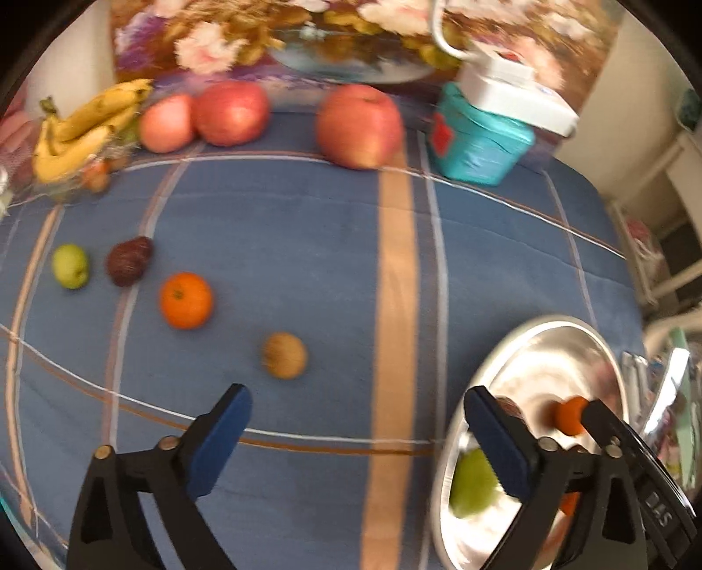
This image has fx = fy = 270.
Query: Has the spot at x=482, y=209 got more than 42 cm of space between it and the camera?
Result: no
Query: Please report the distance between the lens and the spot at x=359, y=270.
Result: roughly 18.2 cm
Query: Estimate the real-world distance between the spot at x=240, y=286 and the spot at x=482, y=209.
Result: roughly 21.9 cm
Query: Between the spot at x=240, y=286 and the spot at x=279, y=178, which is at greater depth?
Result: the spot at x=279, y=178
